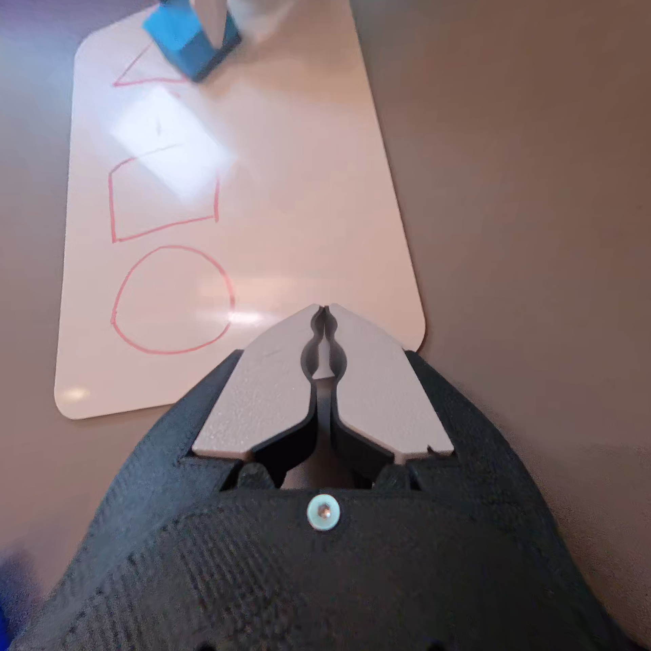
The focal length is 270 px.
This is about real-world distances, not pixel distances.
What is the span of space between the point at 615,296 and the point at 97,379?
0.285 meters

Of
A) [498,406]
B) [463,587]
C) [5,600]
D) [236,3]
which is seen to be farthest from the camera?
[236,3]

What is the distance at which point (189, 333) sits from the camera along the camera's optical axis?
165 millimetres

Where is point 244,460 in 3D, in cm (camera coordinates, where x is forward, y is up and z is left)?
(6.3, -3.1, 1.9)

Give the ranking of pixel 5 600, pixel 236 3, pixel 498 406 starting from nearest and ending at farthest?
pixel 498 406, pixel 5 600, pixel 236 3

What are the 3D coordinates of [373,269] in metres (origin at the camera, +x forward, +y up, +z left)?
(0.150, 0.031, -0.026)

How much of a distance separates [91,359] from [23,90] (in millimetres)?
272

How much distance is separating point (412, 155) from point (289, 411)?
160 mm

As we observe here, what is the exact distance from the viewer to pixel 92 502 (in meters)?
0.158

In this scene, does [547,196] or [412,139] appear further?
[412,139]

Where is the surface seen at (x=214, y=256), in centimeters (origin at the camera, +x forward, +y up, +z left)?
(17.2, 4.4, 7.0)

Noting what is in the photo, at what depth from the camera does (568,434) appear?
0.119 m

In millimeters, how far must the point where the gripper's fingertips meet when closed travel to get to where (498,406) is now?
95

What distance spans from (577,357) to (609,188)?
8.7 centimetres

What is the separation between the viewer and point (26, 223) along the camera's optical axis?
8.36 inches

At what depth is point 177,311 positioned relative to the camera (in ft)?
0.556

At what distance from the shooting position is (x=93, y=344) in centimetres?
17.7

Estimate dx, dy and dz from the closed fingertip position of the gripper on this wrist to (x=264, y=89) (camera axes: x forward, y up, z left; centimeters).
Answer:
(4.5, 15.5, 4.2)

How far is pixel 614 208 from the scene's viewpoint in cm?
13.2

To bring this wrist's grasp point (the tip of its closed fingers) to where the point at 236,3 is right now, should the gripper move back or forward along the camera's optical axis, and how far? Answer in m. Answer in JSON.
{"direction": "forward", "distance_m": 0.066}

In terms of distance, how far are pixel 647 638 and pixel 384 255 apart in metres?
0.185

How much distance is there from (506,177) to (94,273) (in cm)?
26.3

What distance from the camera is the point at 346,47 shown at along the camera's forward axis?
0.597 ft

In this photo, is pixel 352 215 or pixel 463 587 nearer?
pixel 463 587

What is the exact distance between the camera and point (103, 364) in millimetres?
173

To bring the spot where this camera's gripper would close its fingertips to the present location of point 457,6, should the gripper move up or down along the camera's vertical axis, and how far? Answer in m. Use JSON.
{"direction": "up", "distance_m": 0.191}
